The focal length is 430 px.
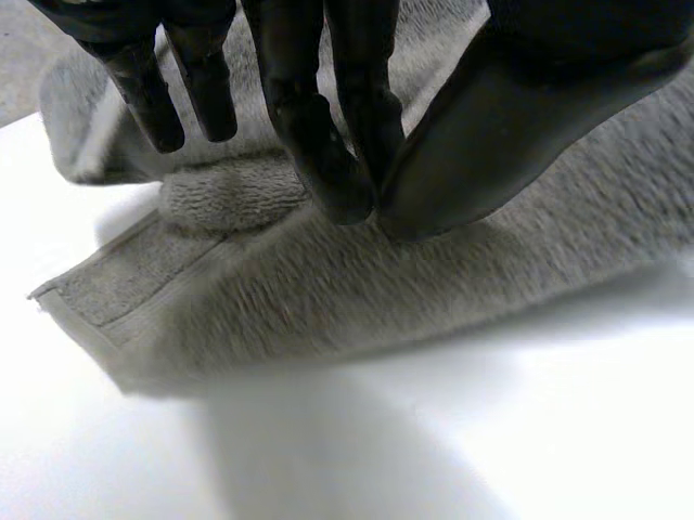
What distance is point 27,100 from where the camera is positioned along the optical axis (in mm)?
560

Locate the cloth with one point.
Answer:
[326, 294]

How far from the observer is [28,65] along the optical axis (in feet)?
1.802

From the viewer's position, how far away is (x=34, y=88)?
0.560 m

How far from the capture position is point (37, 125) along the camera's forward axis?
516 mm
